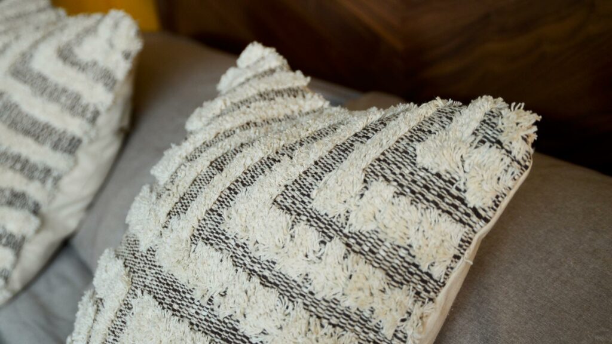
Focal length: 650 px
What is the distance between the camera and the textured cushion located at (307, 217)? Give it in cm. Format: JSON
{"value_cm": 62.6}
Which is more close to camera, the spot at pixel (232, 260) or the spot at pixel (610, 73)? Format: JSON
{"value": "spot at pixel (232, 260)"}
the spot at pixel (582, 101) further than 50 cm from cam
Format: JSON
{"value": true}
